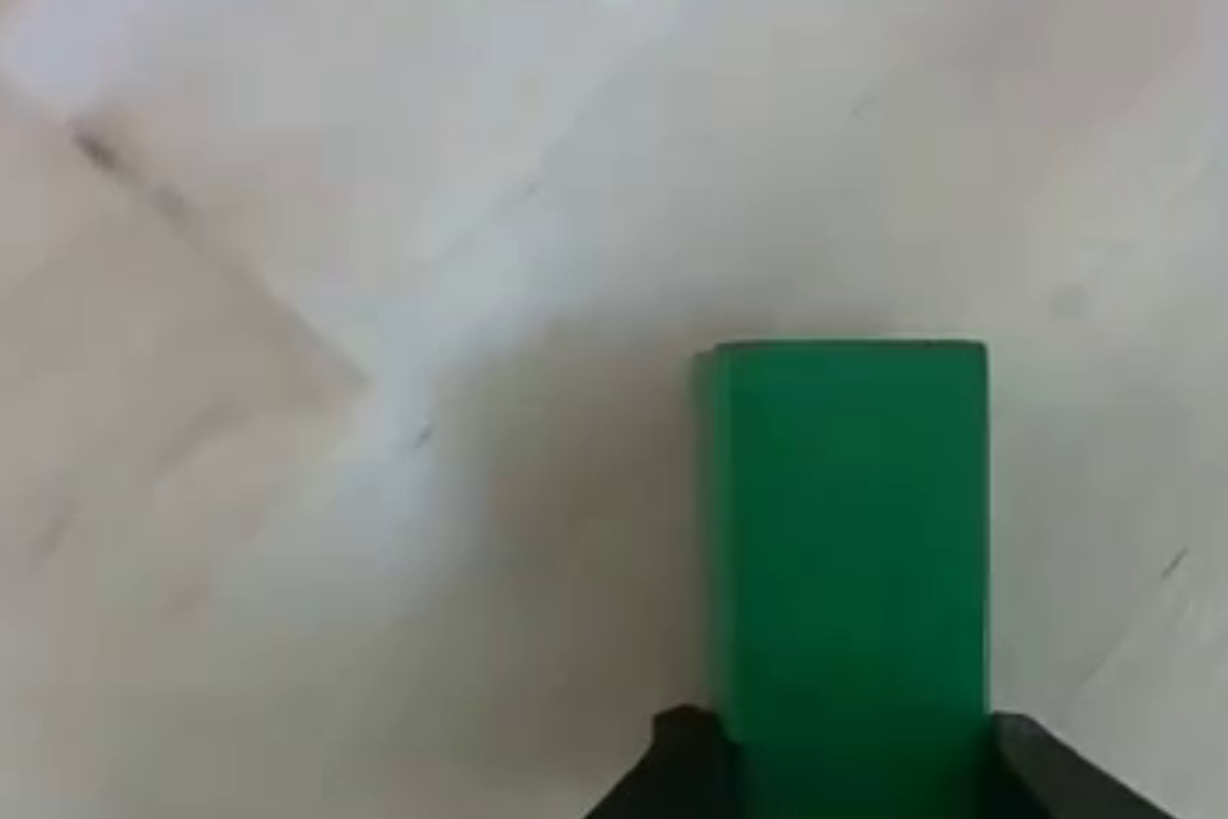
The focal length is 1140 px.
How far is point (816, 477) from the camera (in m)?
0.10
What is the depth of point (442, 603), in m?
0.11
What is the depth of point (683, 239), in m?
0.11
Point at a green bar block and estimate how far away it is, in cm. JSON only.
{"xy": [844, 425], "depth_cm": 9.5}
